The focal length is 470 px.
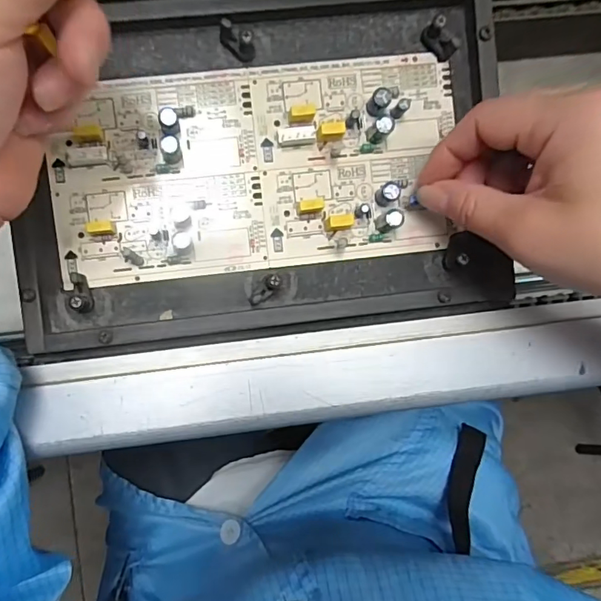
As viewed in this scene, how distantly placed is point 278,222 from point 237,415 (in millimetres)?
104

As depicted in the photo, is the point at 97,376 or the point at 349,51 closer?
the point at 97,376

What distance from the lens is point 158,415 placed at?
23.2 cm

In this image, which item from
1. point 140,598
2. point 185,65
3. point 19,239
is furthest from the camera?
point 140,598

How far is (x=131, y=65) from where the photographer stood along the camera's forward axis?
24.7 centimetres

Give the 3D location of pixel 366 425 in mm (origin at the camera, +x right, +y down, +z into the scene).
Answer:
(60, 119, 448)

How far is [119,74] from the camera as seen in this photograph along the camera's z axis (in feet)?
0.81

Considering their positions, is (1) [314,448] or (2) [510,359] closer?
(2) [510,359]

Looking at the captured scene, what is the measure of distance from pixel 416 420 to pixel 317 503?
0.12m

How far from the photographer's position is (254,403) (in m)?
0.24

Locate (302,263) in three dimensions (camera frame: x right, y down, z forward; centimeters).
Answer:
(0.0, -1.9, 25.8)

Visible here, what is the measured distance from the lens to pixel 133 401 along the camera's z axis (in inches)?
9.07

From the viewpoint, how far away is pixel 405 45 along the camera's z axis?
27.4 centimetres

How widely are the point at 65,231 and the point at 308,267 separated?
129mm

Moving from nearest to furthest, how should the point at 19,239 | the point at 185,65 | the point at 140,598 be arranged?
the point at 19,239
the point at 185,65
the point at 140,598

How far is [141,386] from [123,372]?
0.47 inches

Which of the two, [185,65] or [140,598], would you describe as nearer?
[185,65]

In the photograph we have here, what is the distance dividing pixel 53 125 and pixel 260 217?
10.7 centimetres

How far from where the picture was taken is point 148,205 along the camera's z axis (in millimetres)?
246

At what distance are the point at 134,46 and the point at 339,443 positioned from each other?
0.35 m

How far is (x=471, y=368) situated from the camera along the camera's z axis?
26.3 cm

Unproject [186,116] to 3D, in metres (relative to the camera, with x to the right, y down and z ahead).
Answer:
(-0.061, -0.095, 0.250)

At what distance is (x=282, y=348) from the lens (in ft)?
0.81
